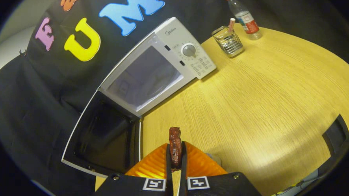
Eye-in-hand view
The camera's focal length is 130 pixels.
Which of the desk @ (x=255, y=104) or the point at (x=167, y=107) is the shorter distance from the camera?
desk @ (x=255, y=104)

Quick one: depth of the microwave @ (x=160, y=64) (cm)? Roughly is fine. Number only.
41

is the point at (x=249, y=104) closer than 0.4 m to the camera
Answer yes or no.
Yes

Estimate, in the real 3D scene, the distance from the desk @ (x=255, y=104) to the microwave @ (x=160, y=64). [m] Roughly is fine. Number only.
0.32

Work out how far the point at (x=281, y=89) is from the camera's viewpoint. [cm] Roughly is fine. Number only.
21

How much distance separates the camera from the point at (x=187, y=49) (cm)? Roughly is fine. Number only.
34

